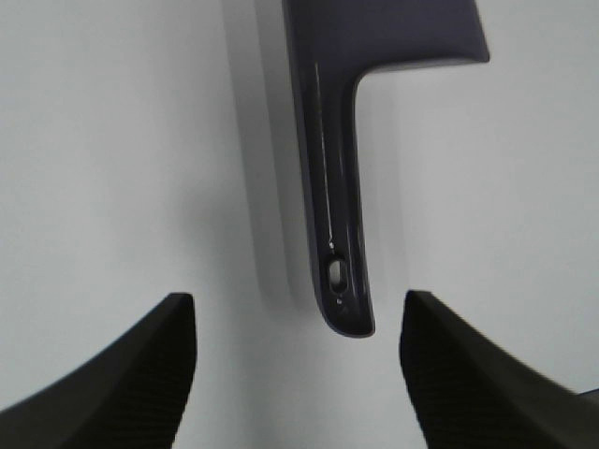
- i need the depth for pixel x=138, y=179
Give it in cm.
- 24.2cm
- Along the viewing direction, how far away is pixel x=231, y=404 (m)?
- 0.265m
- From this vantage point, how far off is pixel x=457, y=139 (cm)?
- 26.8cm
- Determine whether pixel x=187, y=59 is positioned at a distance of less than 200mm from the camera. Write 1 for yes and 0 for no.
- 0
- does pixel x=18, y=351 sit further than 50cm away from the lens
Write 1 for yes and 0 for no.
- 0
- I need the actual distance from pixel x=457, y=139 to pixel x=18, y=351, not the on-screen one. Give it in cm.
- 26.5cm
